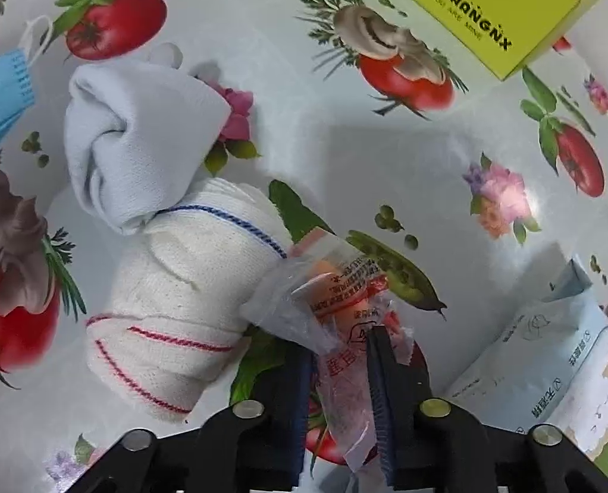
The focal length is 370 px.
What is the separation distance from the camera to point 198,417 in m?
0.130

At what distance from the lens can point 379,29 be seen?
0.697 ft

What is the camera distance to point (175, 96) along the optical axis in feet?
0.334

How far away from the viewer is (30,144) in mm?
145

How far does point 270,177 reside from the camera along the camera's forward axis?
165mm

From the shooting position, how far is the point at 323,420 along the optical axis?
0.139 meters

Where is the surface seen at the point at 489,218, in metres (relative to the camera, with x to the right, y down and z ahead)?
(0.103, -0.015, 0.185)

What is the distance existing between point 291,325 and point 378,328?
2.8 cm

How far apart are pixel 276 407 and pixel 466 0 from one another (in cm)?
27.7

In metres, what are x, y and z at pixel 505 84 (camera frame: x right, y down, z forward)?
(0.152, -0.126, 0.229)

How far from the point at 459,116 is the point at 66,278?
231 mm

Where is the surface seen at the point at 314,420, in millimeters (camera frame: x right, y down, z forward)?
(3, 71, 139)

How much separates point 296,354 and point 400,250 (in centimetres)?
8.5

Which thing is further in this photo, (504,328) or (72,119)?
(504,328)

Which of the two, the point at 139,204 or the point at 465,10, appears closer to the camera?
the point at 139,204

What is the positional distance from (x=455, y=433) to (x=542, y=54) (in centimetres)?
36.1

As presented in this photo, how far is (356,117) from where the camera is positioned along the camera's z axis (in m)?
0.185

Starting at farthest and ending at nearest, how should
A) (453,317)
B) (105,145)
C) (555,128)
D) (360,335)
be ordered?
(555,128), (453,317), (360,335), (105,145)

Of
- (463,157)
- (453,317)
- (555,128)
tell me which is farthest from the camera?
(555,128)

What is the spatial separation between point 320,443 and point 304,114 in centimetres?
15.5

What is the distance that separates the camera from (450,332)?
161 millimetres

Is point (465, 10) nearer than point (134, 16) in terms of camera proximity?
No

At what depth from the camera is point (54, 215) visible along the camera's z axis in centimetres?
13.9
